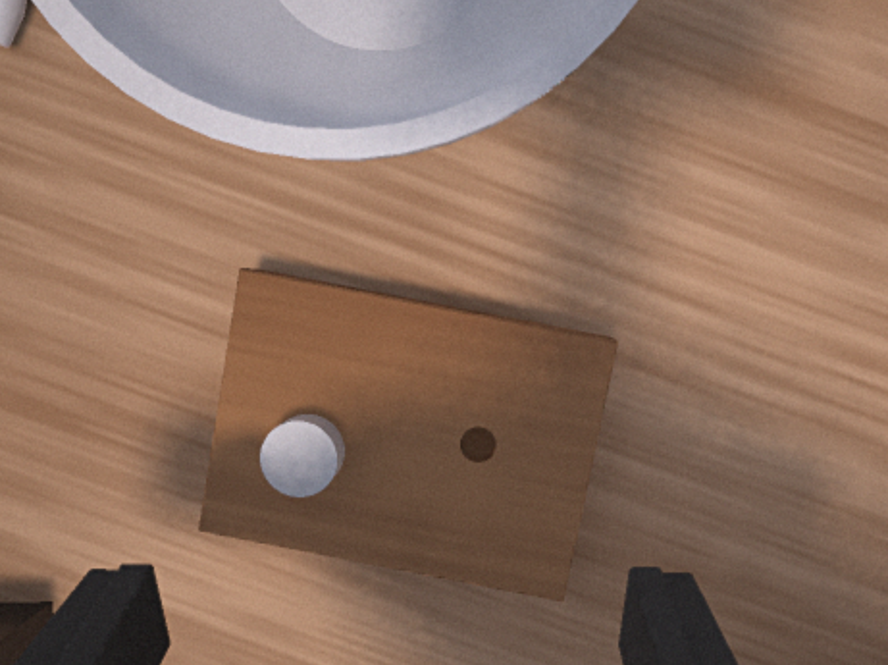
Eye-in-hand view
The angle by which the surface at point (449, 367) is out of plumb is 90 deg.
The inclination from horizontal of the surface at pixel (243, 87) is 61 deg.
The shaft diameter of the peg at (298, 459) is 1.5 cm.
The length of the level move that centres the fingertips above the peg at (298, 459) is 2.7 cm.
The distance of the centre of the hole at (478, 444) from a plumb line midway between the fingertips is 2.0 cm.
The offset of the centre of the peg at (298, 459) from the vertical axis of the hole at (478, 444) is 3.5 cm.
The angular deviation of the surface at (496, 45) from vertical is 38 deg.
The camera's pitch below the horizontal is 84 deg.
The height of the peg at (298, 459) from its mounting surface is 0.7 cm.
